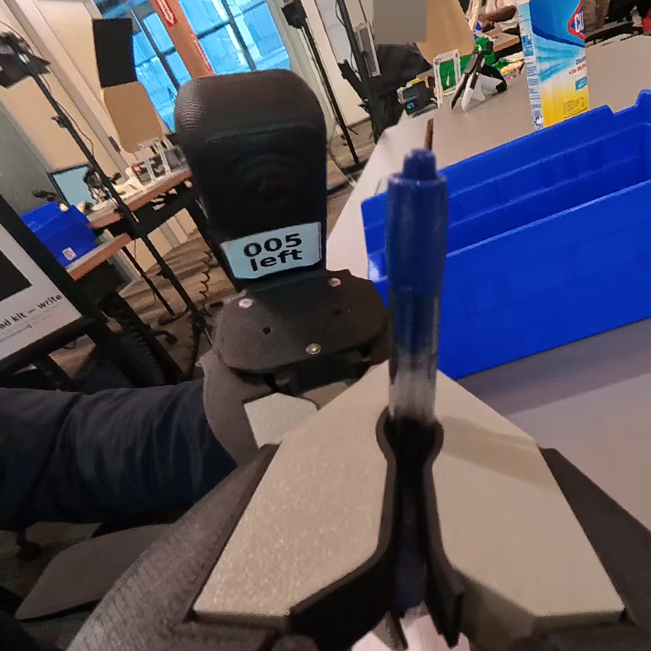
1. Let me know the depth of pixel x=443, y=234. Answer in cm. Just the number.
7.5
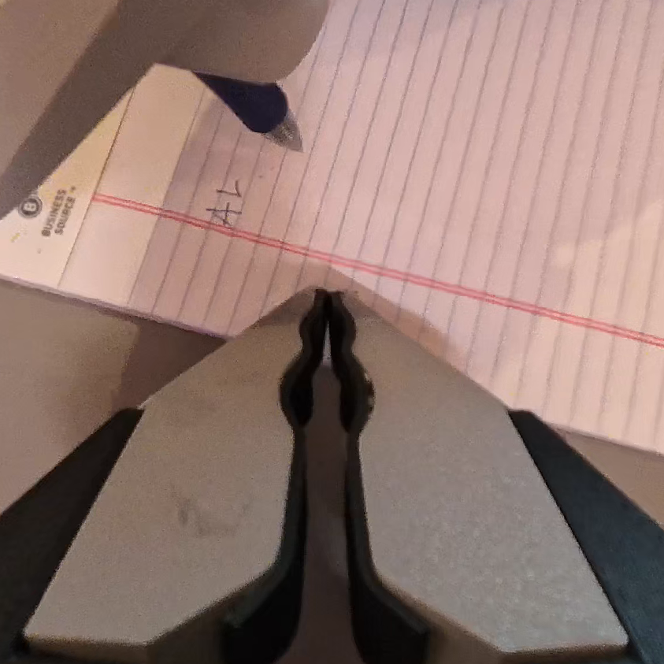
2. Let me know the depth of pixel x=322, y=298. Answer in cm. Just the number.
12.6
